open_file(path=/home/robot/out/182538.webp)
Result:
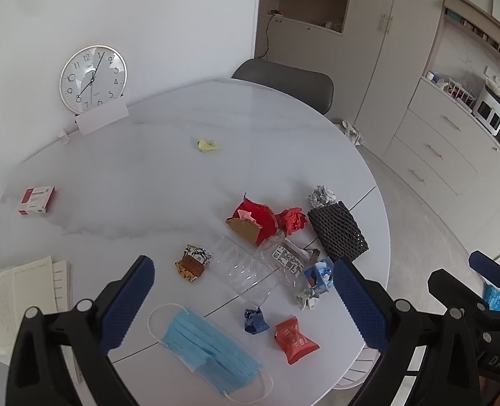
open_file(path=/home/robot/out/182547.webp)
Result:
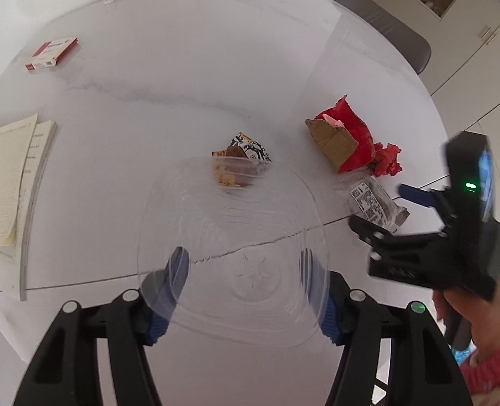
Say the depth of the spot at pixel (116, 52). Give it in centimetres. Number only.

26.8

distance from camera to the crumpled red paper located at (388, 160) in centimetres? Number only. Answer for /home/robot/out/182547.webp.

24.7

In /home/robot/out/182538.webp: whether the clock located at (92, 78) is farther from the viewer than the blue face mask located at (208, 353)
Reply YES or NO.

YES.

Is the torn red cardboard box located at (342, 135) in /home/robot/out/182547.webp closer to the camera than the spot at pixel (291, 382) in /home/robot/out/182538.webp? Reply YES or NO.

YES.

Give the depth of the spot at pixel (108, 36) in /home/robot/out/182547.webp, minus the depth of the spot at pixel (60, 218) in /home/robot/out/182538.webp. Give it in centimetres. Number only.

-11.5

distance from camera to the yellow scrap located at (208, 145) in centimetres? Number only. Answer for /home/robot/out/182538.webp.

55.5

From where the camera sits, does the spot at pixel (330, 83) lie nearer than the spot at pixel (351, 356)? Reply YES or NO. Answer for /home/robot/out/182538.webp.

NO.

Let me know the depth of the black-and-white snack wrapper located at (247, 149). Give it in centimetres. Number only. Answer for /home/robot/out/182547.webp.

23.5

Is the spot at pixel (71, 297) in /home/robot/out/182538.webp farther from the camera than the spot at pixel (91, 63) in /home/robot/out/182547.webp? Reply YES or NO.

YES.

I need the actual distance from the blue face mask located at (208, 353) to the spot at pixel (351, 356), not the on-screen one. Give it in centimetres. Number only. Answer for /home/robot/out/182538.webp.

25.1

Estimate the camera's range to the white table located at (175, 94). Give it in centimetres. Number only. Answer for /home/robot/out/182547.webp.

26.0

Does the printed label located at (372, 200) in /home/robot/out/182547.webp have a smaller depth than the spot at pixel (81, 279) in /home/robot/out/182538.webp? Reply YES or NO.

YES.

